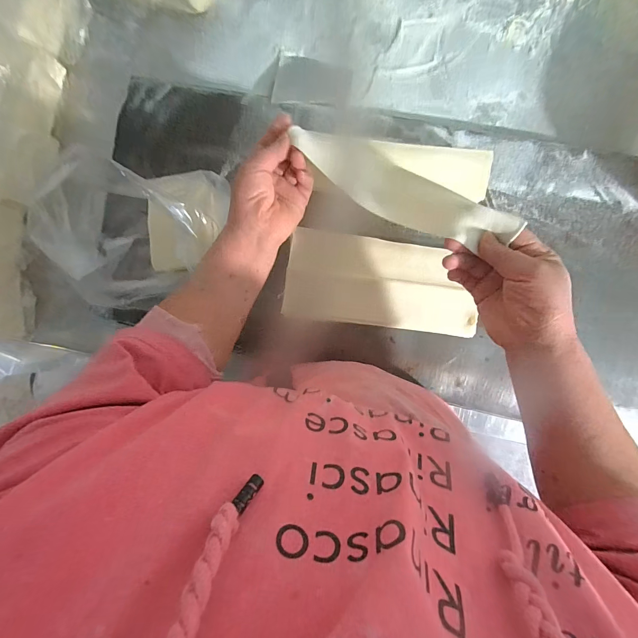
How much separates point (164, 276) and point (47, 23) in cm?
40.2

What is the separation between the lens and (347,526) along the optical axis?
164 millimetres

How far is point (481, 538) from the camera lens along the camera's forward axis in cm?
17.7

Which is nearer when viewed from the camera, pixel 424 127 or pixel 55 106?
pixel 424 127

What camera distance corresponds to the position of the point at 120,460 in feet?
0.574

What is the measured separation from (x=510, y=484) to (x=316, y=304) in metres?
0.315

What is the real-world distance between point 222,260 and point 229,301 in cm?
4.1

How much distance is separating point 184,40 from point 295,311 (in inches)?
17.42

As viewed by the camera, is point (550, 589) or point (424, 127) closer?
point (550, 589)

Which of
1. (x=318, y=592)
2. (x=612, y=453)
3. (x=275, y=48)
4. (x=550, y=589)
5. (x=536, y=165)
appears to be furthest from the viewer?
(x=275, y=48)

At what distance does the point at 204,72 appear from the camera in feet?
1.630

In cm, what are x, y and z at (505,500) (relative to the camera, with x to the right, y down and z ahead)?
(10.8, 10.5, 19.4)

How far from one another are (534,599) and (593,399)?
0.188m

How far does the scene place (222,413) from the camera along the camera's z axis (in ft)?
0.703

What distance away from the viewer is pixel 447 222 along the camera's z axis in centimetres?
31.4

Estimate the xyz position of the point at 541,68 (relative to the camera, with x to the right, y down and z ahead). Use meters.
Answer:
(0.298, -0.336, 0.452)

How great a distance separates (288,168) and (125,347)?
25.6 centimetres

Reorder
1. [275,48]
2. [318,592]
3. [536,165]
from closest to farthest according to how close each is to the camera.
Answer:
1. [318,592]
2. [536,165]
3. [275,48]

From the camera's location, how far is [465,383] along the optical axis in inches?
18.58

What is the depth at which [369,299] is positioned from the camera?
1.524 ft

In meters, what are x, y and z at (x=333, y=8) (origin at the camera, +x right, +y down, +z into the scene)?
(0.020, -0.437, 0.475)

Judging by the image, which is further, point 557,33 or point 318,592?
point 557,33

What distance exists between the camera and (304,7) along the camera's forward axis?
0.479 meters
